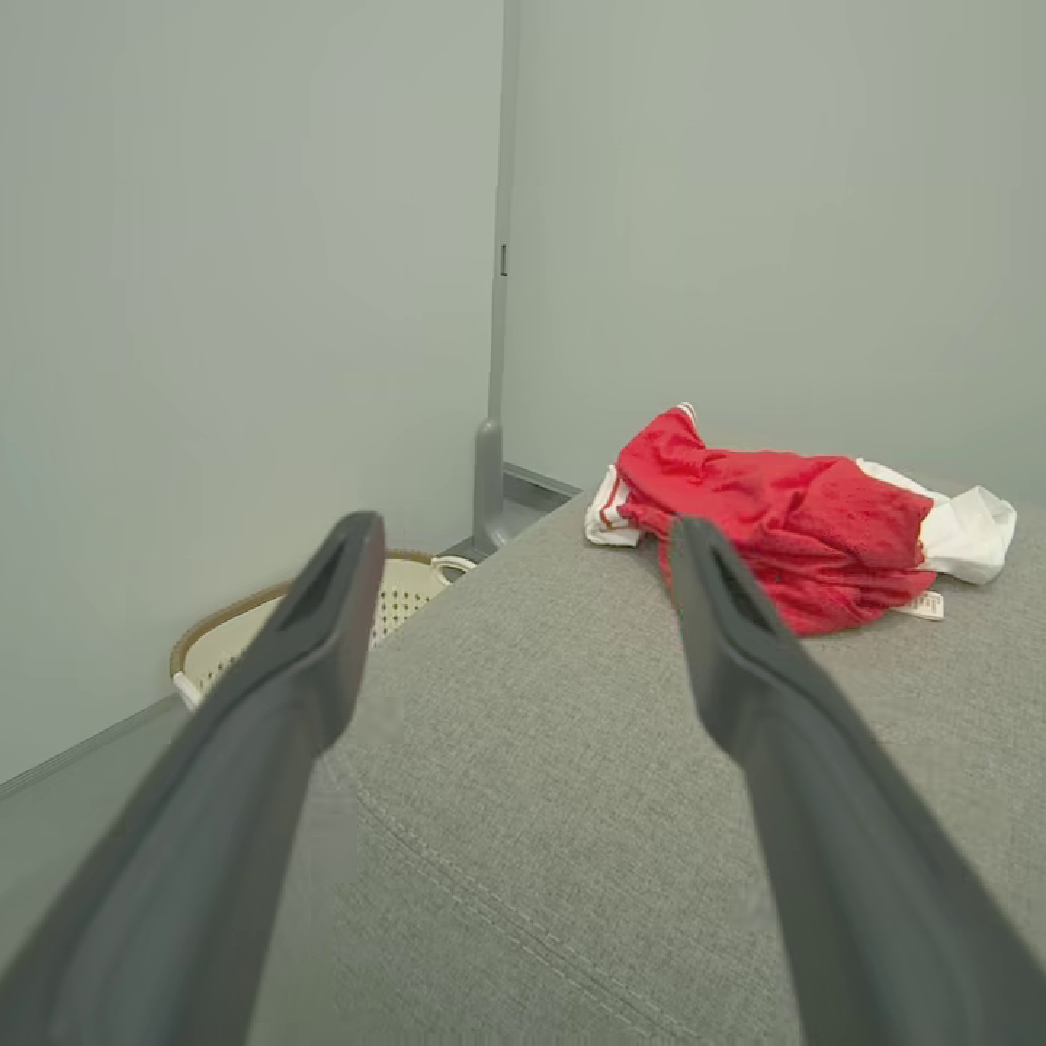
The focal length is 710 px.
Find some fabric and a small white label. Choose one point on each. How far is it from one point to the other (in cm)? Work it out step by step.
Fabric: pixel (822, 525), depth ~ 35.1 cm
Small white label: pixel (926, 607), depth ~ 37.9 cm
Difference in the image plane ~ 8.3 cm
Depth difference = 37.9 - 35.1 = 2.8 cm
Total distance = sqrt(difference in the image plane**2 + depth difference**2) = sqrt(8.3**2 + 2.8**2) = 8.8 cm
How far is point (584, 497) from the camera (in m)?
0.56
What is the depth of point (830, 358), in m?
0.85
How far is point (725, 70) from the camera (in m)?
0.80
